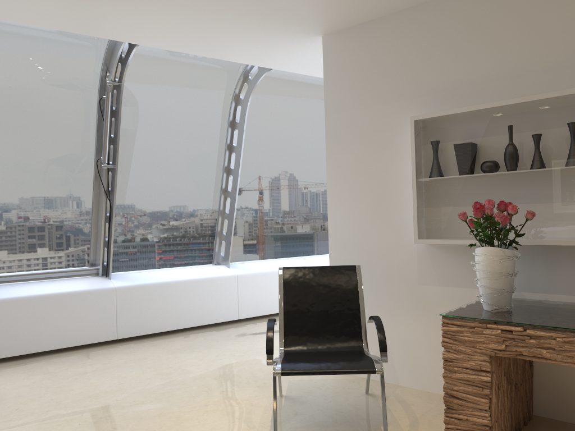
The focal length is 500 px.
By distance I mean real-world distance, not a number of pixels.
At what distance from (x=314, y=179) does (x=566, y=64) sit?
179 inches

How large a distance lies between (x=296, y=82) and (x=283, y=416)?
14.6 ft

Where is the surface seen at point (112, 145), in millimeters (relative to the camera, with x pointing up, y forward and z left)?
(772, 5501, 1938)

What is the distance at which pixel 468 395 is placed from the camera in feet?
8.97

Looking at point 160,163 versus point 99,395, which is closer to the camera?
point 99,395

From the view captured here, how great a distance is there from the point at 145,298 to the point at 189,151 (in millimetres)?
1851

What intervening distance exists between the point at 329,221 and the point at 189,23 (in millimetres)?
1980

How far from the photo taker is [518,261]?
3.29 metres

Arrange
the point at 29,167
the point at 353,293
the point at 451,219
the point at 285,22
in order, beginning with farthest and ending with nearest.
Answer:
1. the point at 29,167
2. the point at 285,22
3. the point at 353,293
4. the point at 451,219

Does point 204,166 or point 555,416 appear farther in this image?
point 204,166

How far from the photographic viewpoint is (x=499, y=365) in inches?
109

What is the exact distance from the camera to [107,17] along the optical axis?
12.5ft

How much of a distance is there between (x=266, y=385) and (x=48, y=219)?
10.2 feet

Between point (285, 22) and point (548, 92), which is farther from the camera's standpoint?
point (285, 22)

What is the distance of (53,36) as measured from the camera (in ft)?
15.6

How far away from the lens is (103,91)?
534cm

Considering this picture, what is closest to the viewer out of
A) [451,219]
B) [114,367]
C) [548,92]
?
[548,92]

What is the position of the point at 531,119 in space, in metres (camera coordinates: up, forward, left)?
(0.59, 3.06, -1.50)

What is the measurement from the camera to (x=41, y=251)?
17.9 feet

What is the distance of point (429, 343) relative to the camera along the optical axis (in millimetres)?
3710

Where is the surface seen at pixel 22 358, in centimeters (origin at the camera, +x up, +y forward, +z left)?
(-144, 500, 266)

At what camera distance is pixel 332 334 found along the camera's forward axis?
11.6ft

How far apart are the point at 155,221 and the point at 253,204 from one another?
4.58 feet
